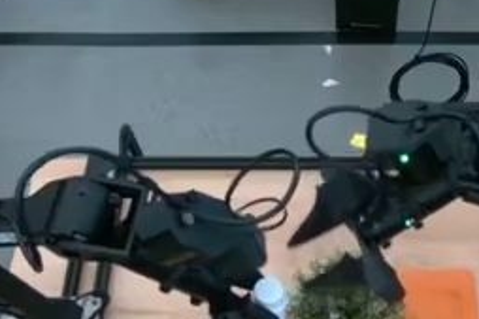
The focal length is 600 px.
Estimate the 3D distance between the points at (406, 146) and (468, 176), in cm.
7.5
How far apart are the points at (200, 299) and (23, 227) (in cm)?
19.2
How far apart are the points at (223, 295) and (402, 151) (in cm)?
25.7
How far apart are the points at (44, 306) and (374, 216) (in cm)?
55.7
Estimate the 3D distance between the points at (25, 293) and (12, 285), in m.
0.031
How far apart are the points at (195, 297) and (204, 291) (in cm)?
2.5
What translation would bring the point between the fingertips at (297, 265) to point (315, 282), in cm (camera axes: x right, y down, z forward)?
2.2, 1.8, -2.9
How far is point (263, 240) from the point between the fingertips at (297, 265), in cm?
5.6
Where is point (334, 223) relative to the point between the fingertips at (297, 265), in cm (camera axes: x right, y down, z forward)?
4.3, -4.8, 2.1
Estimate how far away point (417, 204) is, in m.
0.621
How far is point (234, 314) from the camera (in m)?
0.623
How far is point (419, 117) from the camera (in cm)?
55.7
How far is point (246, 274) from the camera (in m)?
0.719
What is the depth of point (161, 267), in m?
0.608
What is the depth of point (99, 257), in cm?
56.0
